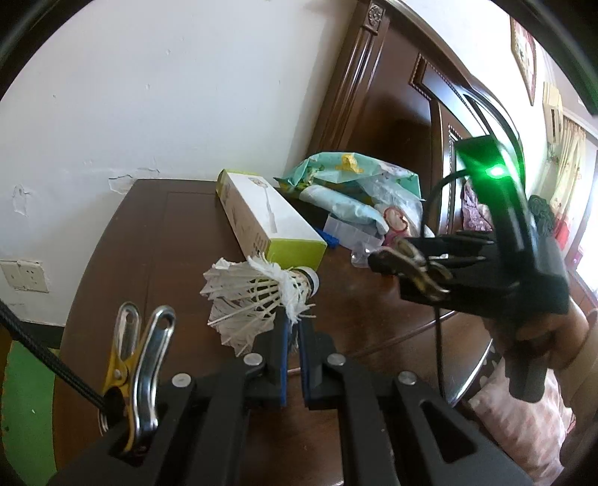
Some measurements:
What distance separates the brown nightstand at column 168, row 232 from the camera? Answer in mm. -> 206 mm
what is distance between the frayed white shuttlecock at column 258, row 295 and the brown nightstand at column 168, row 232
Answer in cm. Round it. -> 14 cm
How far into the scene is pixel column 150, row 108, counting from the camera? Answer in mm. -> 245 mm
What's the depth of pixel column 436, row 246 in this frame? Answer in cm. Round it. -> 19 cm
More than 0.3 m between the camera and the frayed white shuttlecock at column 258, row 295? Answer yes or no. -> no
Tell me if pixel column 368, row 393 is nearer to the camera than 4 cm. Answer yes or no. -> no
